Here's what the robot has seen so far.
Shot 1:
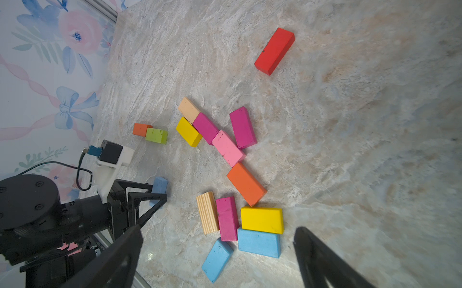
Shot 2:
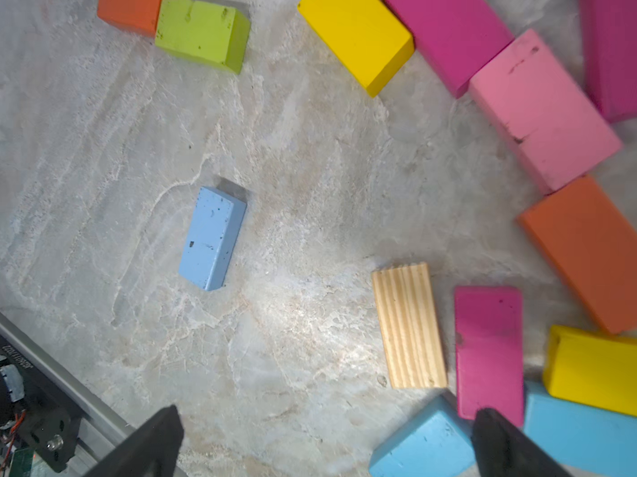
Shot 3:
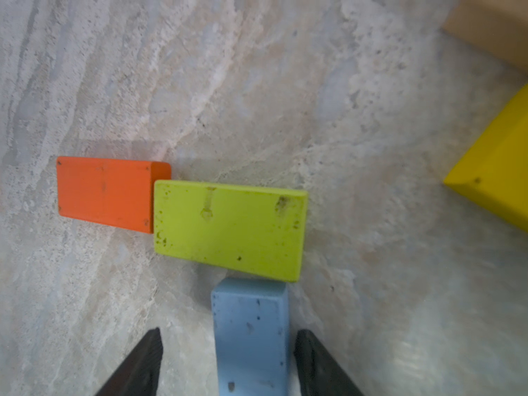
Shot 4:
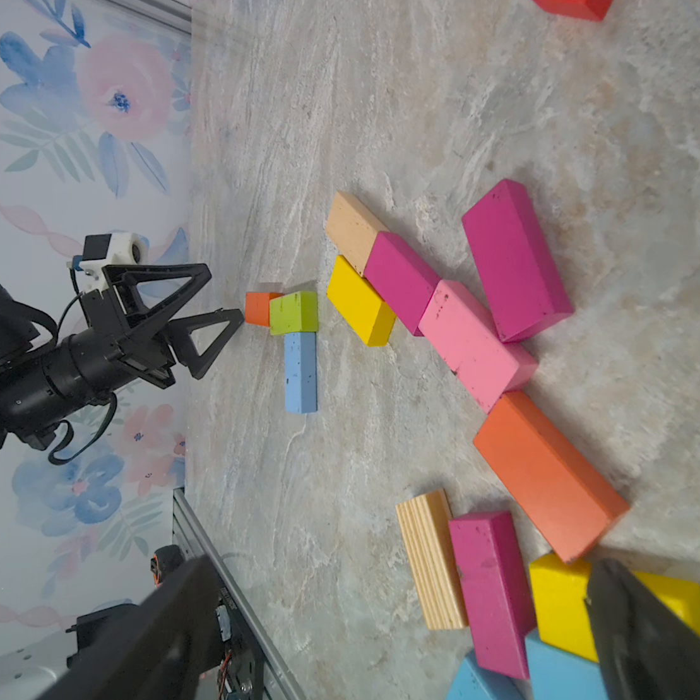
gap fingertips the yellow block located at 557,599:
101 mm
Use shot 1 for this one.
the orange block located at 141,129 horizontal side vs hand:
left
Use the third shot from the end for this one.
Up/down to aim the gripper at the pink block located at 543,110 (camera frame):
up
